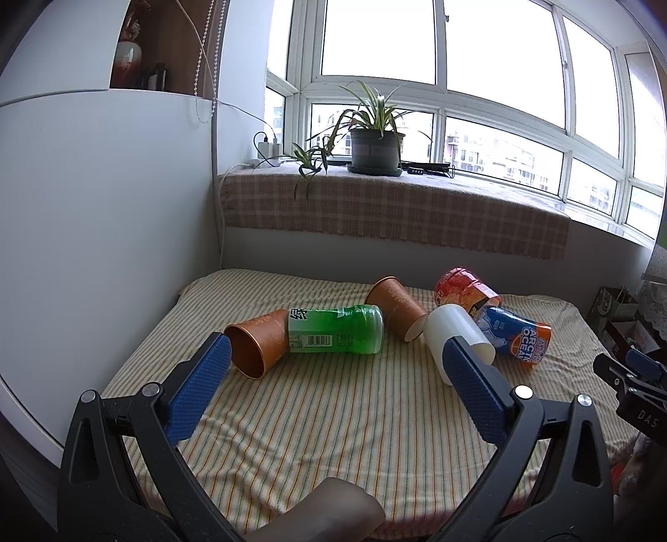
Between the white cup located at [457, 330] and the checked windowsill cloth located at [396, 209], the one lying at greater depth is the checked windowsill cloth.
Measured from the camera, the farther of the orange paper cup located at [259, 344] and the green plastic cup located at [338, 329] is the green plastic cup.
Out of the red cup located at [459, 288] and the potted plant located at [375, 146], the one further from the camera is the potted plant.
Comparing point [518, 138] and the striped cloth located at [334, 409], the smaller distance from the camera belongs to the striped cloth located at [334, 409].
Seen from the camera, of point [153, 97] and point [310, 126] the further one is point [310, 126].
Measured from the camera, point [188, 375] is 7.3 centimetres away.
